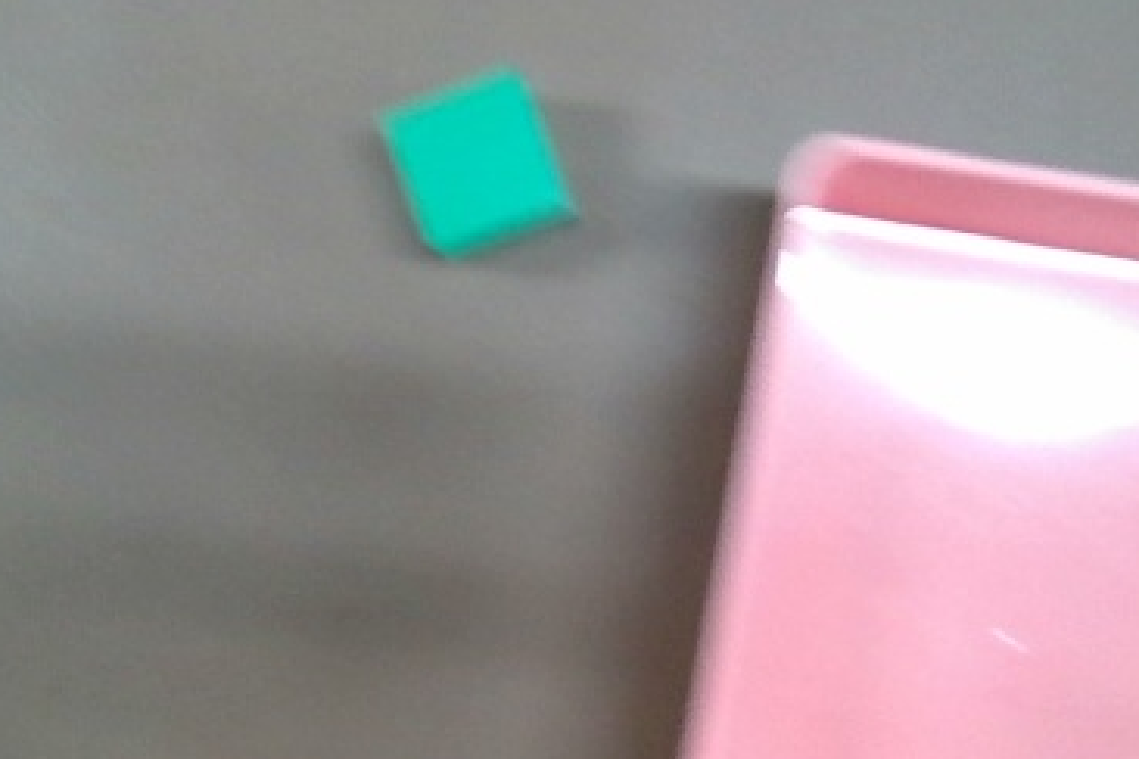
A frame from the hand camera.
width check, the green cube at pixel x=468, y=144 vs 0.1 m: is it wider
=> no
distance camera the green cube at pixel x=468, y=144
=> approximately 397 mm
